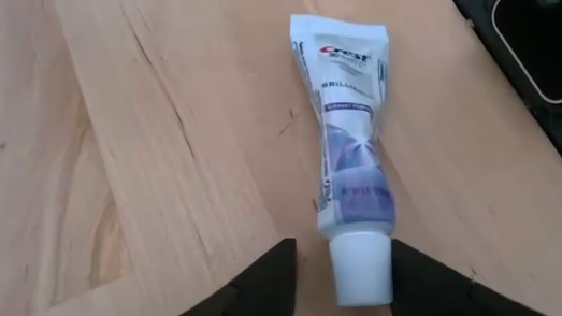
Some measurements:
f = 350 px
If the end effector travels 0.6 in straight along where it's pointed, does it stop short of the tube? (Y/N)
Y
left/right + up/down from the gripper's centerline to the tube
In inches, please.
Correction is 0.0 in left and 2.5 in up.
